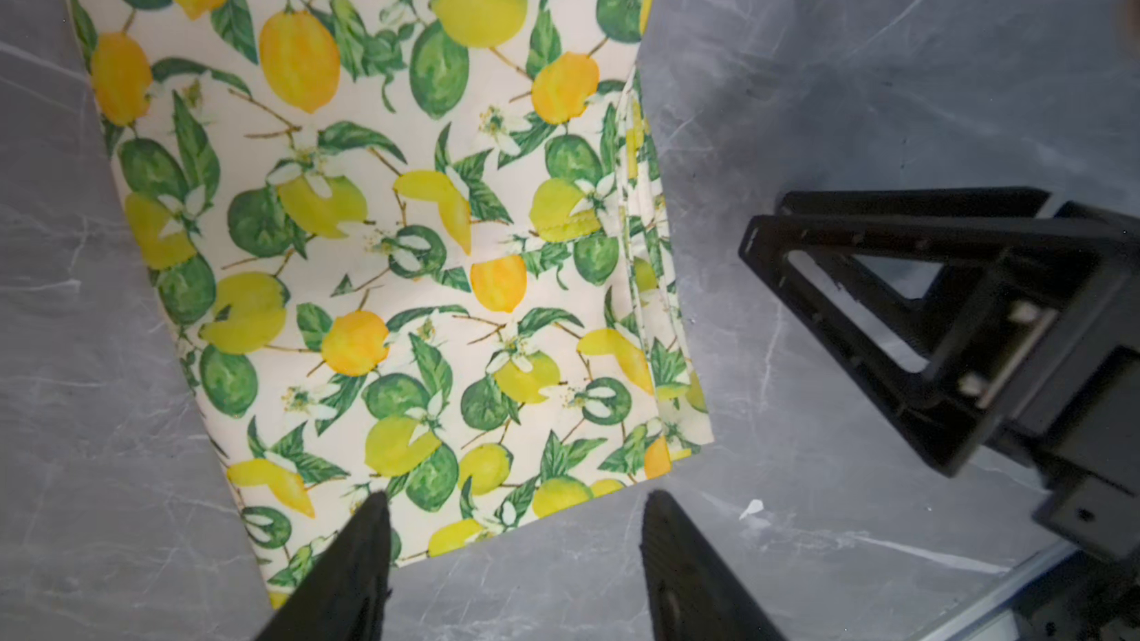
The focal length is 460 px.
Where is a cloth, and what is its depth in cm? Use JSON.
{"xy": [360, 37], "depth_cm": 12.8}
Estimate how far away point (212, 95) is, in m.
0.130
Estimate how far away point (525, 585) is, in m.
0.214
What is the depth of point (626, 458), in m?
0.185
